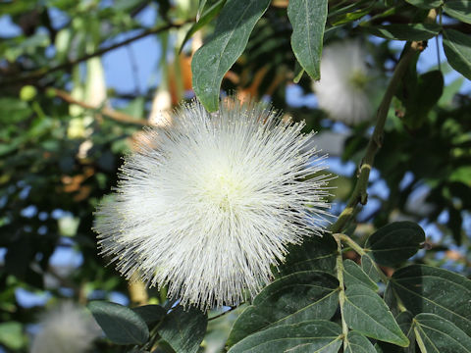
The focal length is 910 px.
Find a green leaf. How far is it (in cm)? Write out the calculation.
Location: (288, 303)
Endpoints: (231, 331), (338, 282)
Apparent span = sqrt((338 - 231)^2 + (331 - 282)^2) = 118 px
Actual span ≈ 3.3 cm
Distance from the camera = focal length * actual span / apparent span = 910 * 3.3 / 118 = 25.4 cm
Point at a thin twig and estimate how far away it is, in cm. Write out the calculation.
Location: (378, 134)
Endpoints: (335, 232), (433, 9)
Apparent span = sqrt((433 - 335)^2 + (232 - 9)^2) = 244 px
Actual span ≈ 8.1 cm
Distance from the camera = focal length * actual span / apparent span = 910 * 8.1 / 244 = 30.2 cm
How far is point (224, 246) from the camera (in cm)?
26.3
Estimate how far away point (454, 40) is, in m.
0.285
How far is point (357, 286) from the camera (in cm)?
25.2
